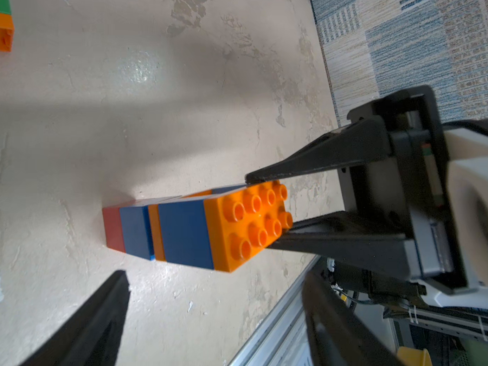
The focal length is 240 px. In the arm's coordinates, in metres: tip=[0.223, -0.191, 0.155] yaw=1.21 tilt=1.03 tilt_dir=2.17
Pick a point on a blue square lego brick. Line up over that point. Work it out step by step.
Blue square lego brick: pixel (184, 234)
Spot straight below the gripper: (99, 256)
Offset right in the picture ≈ 0.005 m
Offset up in the picture ≈ 0.017 m
Picture right, in the arm's axes = (cos(yaw), sin(yaw)) = (cos(1.21), sin(1.21)) = (0.353, 0.936)
Picture up, in the arm's axes = (-sin(yaw), cos(yaw)) = (-0.936, 0.353)
Move = offset right × picture right + offset up × picture up = 0.005 × (0.353, 0.936) + 0.017 × (-0.936, 0.353) = (-0.014, 0.011) m
Goal = tip + move = (0.223, -0.191) + (-0.014, 0.011) = (0.209, -0.180) m
Distance to move = √((-0.014)² + 0.011²) = 0.018 m
Lined up already (within 0.02 m)? 0.018 < 0.02, so yes
